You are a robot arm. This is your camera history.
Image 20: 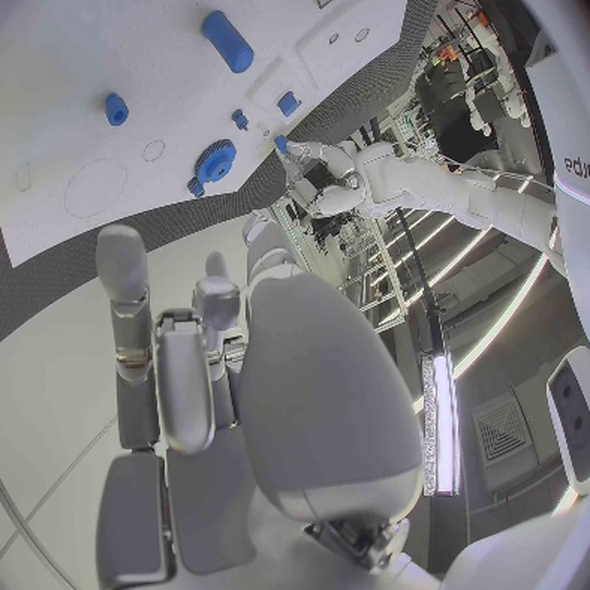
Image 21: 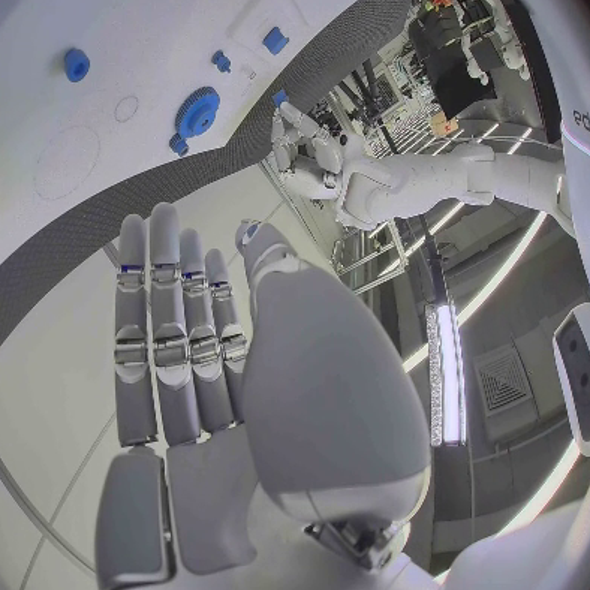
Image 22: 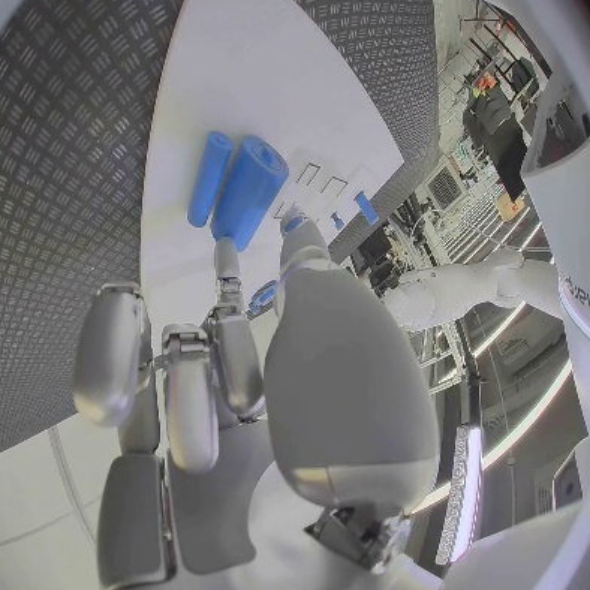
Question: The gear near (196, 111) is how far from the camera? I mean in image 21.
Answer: Approximately 18.1 centimetres.

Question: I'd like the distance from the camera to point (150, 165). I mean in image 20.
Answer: Approximately 16.1 centimetres.

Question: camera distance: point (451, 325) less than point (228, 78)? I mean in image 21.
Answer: No.

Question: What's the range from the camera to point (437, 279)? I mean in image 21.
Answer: 61.5 centimetres or so.

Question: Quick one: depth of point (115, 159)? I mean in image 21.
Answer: About 14.0 centimetres.

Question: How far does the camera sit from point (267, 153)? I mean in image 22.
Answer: About 10.4 centimetres.

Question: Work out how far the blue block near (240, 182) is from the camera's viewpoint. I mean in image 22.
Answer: I'd say 10.2 centimetres.

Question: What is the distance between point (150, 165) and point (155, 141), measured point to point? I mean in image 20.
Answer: Approximately 3.0 centimetres.

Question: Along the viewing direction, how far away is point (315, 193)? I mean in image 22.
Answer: About 18.7 centimetres from the camera.

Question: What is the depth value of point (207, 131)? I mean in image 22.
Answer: Depth: 8.7 centimetres.

